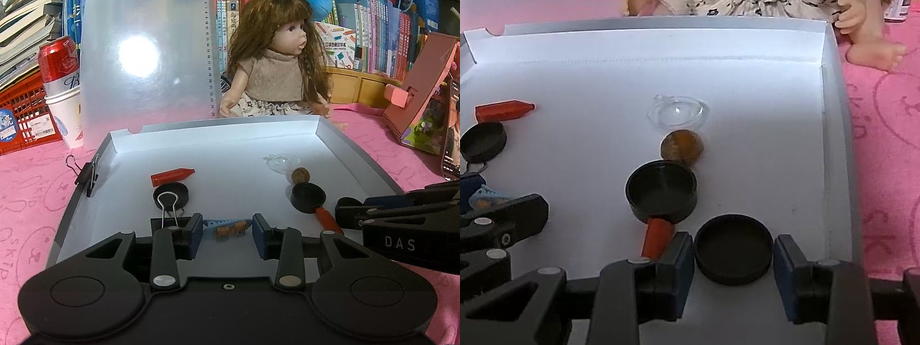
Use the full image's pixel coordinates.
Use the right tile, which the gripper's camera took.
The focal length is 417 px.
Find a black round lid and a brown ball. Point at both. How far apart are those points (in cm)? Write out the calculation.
Black round lid: pixel (734, 248), depth ≈ 17.3 cm
Brown ball: pixel (682, 145), depth ≈ 20.8 cm
Difference in the image plane ≈ 5.1 cm
Depth difference = 20.8 − 17.3 = 3.5 cm
Straight-line distance = √(difference in the image plane² + depth difference²) = √(5.1² + 3.5²) = 6.2 cm
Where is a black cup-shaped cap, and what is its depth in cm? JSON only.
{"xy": [661, 191], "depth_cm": 19.4}
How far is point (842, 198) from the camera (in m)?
0.168
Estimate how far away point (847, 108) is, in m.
0.196
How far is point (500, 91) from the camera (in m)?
0.272
